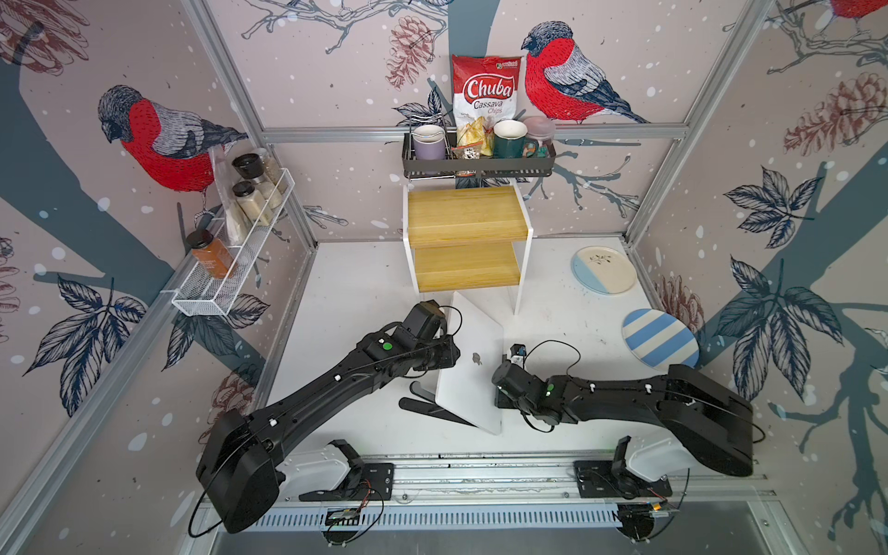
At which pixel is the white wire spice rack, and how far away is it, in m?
(219, 275), 0.673 m
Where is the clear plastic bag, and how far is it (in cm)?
(222, 157), 74.4 cm
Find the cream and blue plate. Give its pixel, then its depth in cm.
(602, 270), 114.3 cm
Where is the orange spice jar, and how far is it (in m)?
(211, 253), 0.668 m
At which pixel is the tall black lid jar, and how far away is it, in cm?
(249, 167), 78.9 cm
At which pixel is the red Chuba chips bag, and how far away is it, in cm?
(486, 91), 80.0 cm
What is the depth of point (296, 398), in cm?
46.0
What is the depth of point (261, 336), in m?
0.98
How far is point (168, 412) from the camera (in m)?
0.66
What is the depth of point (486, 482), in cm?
75.6
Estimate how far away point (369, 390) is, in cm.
53.0
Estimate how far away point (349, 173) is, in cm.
108.2
